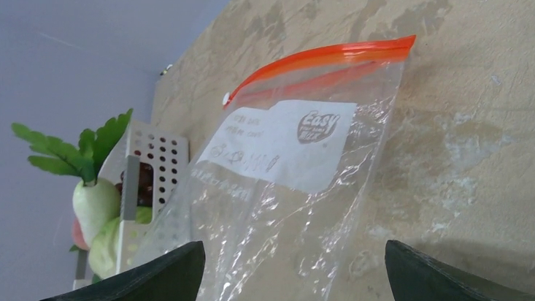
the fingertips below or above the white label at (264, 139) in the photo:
below
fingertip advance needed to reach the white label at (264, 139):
95 mm
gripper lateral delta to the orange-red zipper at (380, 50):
46 mm right
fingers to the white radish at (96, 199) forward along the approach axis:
180 mm
